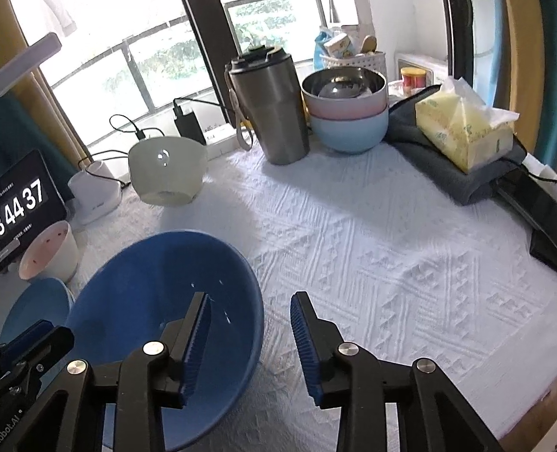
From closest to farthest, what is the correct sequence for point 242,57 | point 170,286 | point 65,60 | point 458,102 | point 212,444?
point 212,444
point 170,286
point 458,102
point 242,57
point 65,60

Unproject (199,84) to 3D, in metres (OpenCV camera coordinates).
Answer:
(-0.565, -1.061, 1.713)

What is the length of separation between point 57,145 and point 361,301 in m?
0.583

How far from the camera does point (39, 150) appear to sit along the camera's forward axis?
359mm

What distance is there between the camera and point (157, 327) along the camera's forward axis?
205 mm

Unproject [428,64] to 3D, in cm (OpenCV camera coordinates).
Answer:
(119.0, -122.4, 151.9)

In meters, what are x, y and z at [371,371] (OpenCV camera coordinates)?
(0.028, 0.043, 0.067)

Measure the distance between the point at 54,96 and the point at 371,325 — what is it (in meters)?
0.625

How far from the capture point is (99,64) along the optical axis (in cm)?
130.6

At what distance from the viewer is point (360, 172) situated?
33.7cm

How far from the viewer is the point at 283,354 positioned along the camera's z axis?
0.648 feet

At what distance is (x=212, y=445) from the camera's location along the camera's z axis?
148mm

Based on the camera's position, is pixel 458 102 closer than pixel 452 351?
No

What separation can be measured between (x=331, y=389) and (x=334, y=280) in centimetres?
17.4

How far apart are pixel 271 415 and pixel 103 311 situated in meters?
0.160

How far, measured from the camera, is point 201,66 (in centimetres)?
162.3

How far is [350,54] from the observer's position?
1.254ft

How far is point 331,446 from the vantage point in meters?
0.137

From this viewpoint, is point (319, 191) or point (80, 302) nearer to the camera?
point (80, 302)

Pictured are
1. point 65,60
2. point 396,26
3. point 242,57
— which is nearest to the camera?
point 242,57

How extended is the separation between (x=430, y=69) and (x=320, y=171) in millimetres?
1970

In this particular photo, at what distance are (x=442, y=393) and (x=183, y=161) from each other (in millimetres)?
340

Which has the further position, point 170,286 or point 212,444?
point 170,286
